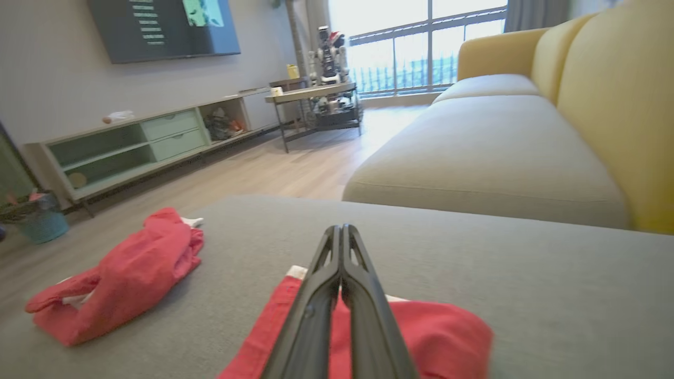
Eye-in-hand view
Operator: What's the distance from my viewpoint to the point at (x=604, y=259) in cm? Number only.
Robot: 24.6
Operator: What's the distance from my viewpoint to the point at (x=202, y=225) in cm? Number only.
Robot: 45.7
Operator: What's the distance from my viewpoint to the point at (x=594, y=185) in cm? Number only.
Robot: 45.0
